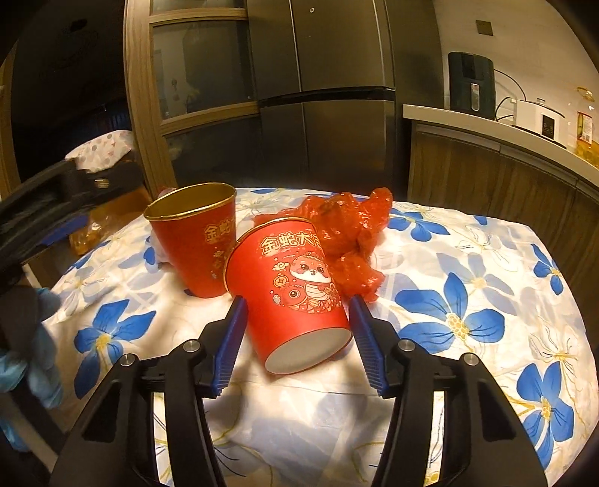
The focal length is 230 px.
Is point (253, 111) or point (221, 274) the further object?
point (253, 111)

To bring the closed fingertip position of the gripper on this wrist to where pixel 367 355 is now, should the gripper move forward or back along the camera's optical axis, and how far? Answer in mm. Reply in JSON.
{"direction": "back", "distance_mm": 43}

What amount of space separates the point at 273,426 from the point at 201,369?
0.069 m

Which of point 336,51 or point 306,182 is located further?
point 306,182

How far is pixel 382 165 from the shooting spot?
0.685 metres

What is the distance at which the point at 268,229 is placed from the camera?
134 millimetres

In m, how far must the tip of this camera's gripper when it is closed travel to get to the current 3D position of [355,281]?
0.045

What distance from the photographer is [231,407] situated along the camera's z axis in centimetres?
10.9

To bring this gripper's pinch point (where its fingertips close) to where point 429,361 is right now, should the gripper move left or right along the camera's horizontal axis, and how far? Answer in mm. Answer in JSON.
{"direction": "right", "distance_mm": 45}

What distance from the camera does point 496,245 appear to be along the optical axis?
0.234 meters

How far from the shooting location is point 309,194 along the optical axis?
0.367 meters

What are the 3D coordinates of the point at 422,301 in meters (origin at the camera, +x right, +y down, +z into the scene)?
(0.100, 0.045, 0.162)

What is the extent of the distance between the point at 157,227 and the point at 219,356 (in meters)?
0.116

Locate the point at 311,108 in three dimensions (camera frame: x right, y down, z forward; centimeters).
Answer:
(5.1, -52.0, 77.3)

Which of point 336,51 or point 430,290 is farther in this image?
point 336,51

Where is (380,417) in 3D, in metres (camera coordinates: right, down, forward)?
(0.046, 0.096, 0.096)

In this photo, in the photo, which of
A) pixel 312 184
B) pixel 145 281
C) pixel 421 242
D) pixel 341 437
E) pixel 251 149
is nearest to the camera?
pixel 341 437

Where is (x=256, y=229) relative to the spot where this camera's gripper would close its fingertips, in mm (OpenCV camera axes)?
(-26, -46, 6)

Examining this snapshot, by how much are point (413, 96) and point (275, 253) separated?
0.864 metres

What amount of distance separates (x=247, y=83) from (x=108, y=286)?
1235 millimetres

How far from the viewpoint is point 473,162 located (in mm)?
533

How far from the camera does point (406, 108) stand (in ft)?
1.989

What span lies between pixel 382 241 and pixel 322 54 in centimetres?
75.3

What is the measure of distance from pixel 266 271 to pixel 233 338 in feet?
0.138

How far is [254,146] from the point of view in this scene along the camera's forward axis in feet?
3.878

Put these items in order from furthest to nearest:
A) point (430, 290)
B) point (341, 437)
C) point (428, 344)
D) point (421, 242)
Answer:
1. point (421, 242)
2. point (430, 290)
3. point (428, 344)
4. point (341, 437)

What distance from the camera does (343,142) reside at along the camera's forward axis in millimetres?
753
